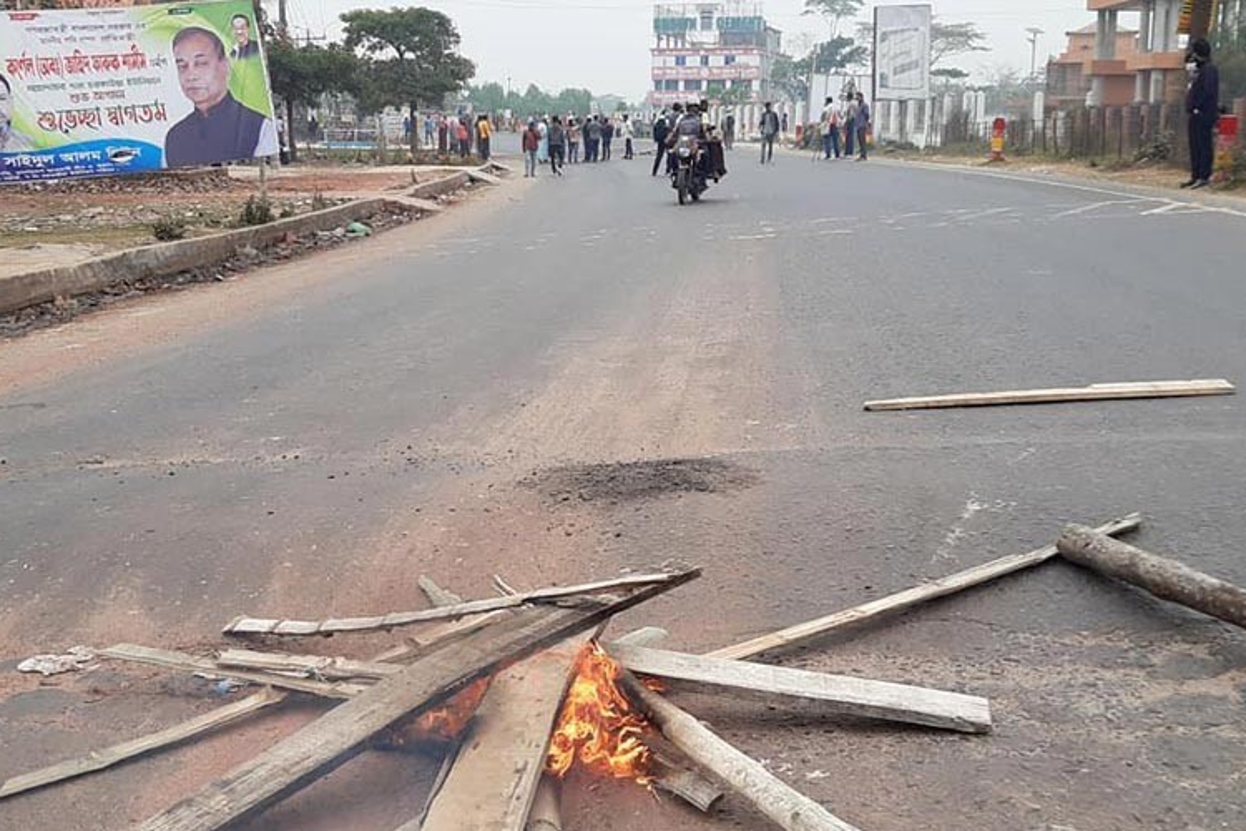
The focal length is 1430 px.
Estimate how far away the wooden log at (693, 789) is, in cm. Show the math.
Edge pixels: (662, 770), (720, 801)
Physical span ≈ 12.8 cm
Apparent span = sqrt((720 - 662)^2 + (801 - 770)^2) = 66 px
Distance = focal length * physical span / apparent span = 1430 * 12.8 / 66 = 277.3 cm
